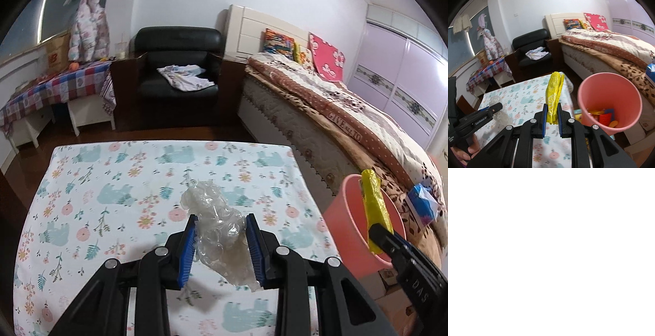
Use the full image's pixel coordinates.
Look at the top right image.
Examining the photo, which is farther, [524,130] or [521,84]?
[521,84]

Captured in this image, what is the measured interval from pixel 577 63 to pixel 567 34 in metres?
0.62

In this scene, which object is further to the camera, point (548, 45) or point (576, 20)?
point (576, 20)

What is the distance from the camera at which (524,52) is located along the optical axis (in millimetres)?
1441

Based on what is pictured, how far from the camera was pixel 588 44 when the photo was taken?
23.84 inches

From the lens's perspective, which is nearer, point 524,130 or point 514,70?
point 524,130

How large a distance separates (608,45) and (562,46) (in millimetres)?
851

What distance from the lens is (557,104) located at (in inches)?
4.47

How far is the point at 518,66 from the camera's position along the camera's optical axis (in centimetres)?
118.4

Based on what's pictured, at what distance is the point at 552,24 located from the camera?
1.39 metres

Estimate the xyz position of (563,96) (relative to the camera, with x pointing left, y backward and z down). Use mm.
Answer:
(-40, -263, 38)

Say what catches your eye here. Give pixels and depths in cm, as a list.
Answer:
- yellow plastic bag (553, 93): 12.3 cm

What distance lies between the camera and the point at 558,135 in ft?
0.56

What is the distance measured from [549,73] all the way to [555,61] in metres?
0.24

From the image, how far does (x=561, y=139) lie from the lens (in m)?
0.16

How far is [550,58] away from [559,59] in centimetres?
17.1

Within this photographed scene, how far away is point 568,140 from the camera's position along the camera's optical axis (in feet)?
0.51

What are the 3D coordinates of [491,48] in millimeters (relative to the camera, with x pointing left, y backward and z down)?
(1187, -1104, -720)
